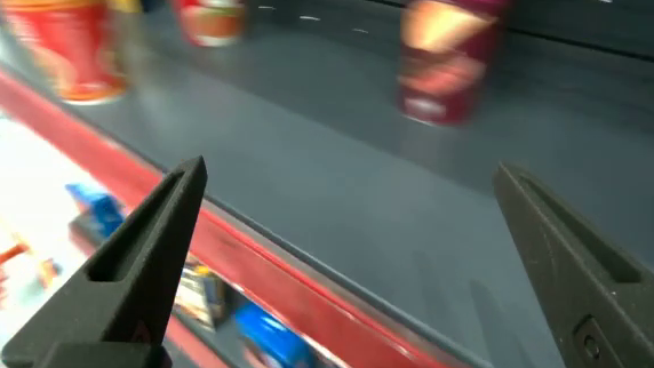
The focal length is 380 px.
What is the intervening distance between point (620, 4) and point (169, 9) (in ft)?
1.880

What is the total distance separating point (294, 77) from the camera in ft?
1.391

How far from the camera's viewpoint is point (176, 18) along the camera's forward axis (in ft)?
1.793

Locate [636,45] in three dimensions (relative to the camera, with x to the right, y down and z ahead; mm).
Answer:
(300, -135, 362)

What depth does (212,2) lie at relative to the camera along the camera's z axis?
0.455m

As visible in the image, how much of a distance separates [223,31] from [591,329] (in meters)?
0.503

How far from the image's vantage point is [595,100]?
0.400 m

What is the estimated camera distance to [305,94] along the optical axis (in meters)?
0.399

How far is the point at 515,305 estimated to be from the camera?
234mm

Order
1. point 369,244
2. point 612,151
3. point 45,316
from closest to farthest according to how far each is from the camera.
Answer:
point 45,316, point 369,244, point 612,151

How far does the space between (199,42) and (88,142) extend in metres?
0.200

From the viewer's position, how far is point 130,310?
2.89 inches

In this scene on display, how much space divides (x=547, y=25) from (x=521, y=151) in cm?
15.5

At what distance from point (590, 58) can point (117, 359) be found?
0.474m

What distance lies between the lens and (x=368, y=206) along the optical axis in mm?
290

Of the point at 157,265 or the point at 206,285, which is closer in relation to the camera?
the point at 157,265

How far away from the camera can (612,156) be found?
1.100ft

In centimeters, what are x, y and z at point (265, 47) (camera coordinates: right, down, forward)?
(-7.9, -17.5, 47.7)

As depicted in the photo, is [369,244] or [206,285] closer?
[369,244]

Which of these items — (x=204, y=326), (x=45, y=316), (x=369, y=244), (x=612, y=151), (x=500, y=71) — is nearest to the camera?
(x=45, y=316)

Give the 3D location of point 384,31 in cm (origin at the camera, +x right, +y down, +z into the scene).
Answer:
(7.4, -19.6, 47.8)

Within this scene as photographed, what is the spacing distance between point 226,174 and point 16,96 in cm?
31.8

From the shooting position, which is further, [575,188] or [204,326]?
[204,326]
